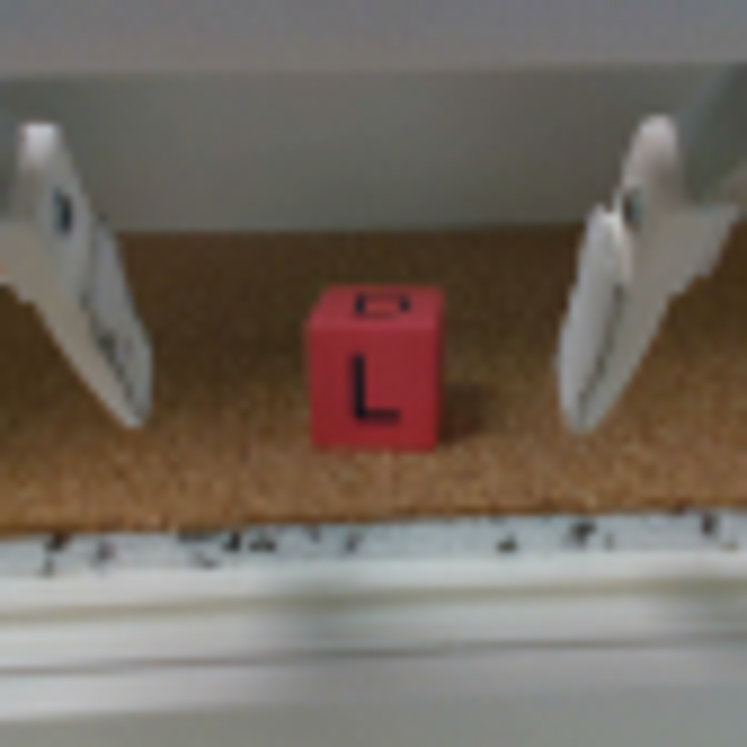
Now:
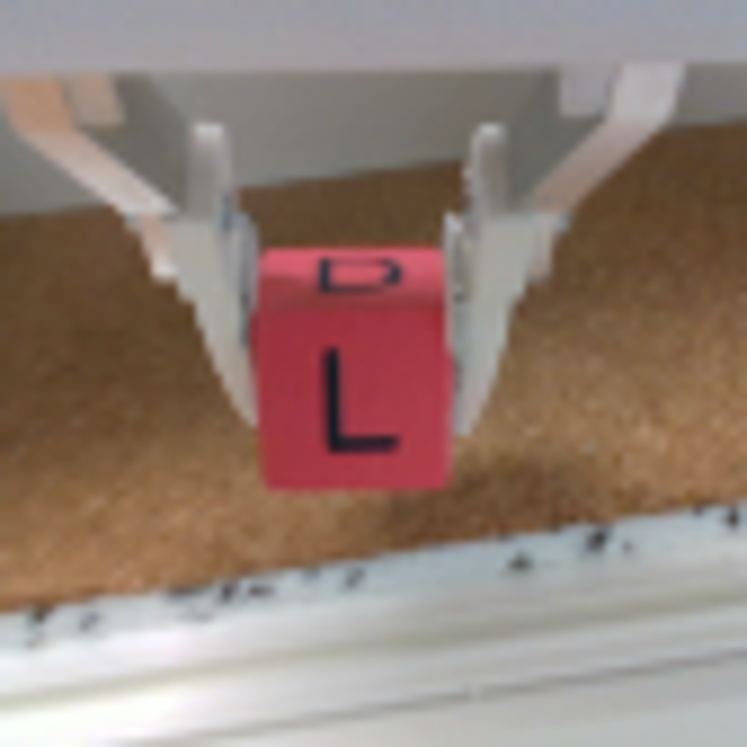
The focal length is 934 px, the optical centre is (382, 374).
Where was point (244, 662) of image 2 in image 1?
[243, 600]
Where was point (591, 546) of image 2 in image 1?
[574, 536]
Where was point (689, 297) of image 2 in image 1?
[690, 347]
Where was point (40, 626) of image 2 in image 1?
[56, 553]
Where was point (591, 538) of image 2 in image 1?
[575, 527]
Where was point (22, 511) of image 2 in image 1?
[54, 456]
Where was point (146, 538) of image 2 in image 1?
[166, 486]
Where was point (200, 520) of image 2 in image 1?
[216, 477]
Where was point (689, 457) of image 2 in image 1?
[673, 468]
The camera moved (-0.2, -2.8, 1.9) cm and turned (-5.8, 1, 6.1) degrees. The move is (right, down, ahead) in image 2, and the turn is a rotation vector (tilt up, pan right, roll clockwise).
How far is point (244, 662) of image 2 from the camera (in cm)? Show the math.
Match in image 1: (243, 600)
Lens distortion: small
With the camera's turn undone = (243, 600) rotated by (5.8, -1, -6.1) degrees = (249, 517)
Parallax in y = 517 - 662 = -145 px
Pixels from centre = 517 - 374 = 143 px
Depth = (focal length * move down - pixels from centre * move ahead) / parallax = (934 * (-2.8) - 143 * 1.9) / (-145) = (-2615.2 - 271.7) / (-145) = -2886.9 / (-145) = 19.9 cm
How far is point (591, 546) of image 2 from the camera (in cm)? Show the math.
Match in image 1: (574, 536)
Lens distortion: small
With the camera's turn undone = (574, 536) rotated by (5.8, -1, -6.1) degrees = (566, 420)
Parallax in y = 420 - 546 = -126 px
Pixels from centre = 420 - 374 = 46 px
Depth = (focal length * move down - pixels from centre * move ahead) / parallax = (934 * (-2.8) - 46 * 1.9) / (-126) = (-2615.2 - 87.4) / (-126) = -2702.6 / (-126) = 21.4 cm
